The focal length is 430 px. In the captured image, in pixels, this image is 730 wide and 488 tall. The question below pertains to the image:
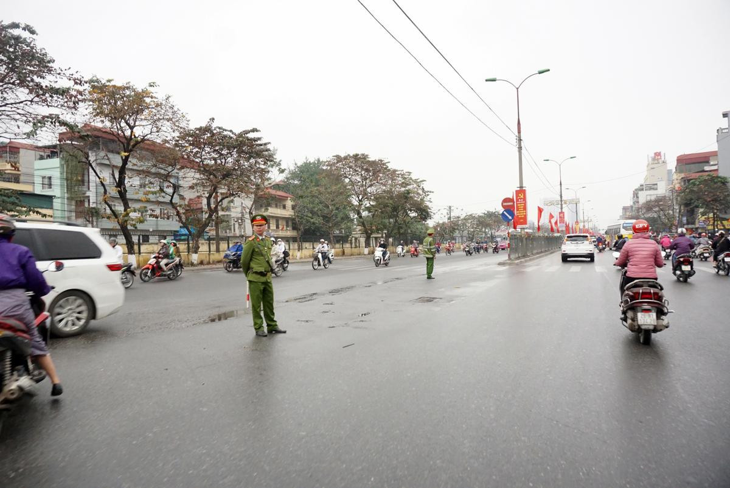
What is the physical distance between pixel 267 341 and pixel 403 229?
1792 inches

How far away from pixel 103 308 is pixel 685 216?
69.9 metres

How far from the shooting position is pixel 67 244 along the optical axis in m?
6.27

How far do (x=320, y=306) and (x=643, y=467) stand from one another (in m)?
6.69

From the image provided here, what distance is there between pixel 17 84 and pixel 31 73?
1.90 feet

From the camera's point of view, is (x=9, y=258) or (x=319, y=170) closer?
(x=9, y=258)

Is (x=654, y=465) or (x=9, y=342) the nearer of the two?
(x=654, y=465)

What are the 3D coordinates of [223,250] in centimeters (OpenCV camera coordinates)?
(-1017, 50, 3114)

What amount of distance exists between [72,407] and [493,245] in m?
47.2

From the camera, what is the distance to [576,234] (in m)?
23.6

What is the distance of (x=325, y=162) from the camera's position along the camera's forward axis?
42.6 metres

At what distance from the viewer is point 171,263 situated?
53.3 ft

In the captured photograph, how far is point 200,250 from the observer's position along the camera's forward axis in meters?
28.4

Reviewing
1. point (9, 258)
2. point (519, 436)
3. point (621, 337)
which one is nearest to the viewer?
point (519, 436)

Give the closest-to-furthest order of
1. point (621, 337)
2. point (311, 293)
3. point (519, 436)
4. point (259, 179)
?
point (519, 436)
point (621, 337)
point (311, 293)
point (259, 179)

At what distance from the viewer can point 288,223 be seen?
5847 cm

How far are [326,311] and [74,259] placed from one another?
4038 mm

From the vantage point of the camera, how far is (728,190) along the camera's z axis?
4534 centimetres

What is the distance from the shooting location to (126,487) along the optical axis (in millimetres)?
2293

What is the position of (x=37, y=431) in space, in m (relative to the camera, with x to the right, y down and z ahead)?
(-2.26, 1.29, 2.98)

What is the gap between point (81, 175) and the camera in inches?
1364

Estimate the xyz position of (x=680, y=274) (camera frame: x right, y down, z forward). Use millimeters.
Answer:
(8956, 855, 12297)

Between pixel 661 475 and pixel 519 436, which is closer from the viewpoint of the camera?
pixel 661 475
